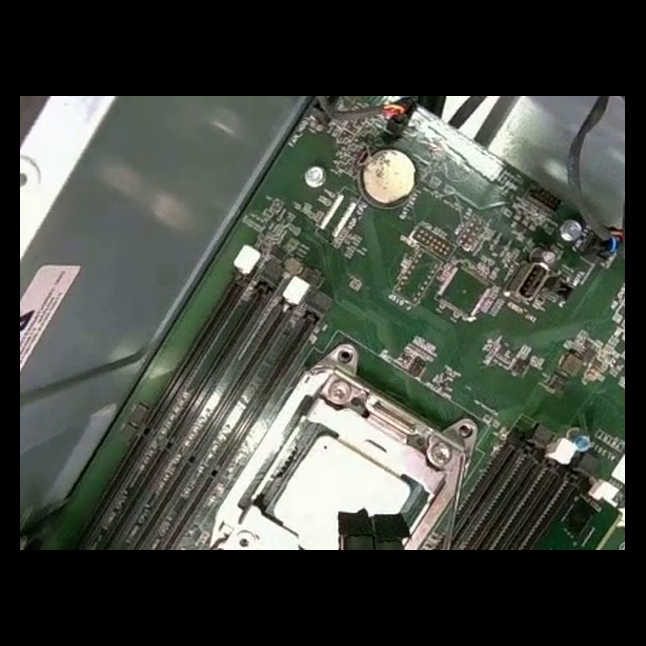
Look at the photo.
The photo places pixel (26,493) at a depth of 7.7 inches.
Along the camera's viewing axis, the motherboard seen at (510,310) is 8.7 inches out.
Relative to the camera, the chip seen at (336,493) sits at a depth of 8.6 inches.
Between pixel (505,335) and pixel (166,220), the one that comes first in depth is pixel (166,220).
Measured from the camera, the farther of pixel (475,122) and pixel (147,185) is pixel (475,122).
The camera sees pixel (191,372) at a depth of 8.7 inches.
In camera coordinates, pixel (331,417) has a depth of 8.5 inches.
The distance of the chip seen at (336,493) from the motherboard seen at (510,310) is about 3.9 inches.
